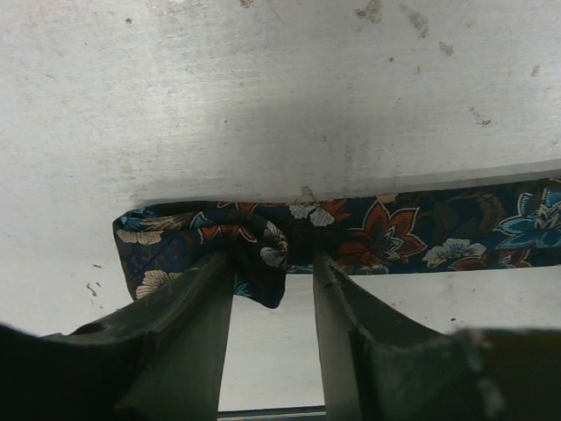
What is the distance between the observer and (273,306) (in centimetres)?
16.0

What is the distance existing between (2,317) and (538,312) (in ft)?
0.91

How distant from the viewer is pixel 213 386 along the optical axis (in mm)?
113

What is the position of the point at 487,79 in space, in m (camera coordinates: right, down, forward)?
(0.073, -0.046, 0.132)

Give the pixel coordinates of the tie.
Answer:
(456,224)

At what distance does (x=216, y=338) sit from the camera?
11.8 cm

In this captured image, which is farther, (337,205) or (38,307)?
(38,307)

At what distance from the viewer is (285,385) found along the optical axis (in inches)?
8.82

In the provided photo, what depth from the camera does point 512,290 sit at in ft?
0.60

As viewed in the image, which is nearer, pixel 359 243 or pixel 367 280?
pixel 359 243

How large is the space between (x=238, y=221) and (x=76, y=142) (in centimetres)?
7.0

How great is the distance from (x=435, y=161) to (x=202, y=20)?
10.0 centimetres

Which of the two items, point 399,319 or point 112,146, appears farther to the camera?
point 112,146

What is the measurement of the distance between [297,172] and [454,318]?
4.61 inches

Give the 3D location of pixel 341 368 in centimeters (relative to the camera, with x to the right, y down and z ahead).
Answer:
(1.1, 2.9, 6.9)

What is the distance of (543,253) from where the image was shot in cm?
15.8

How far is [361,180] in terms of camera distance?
153 millimetres

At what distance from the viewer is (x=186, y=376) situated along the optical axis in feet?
0.28
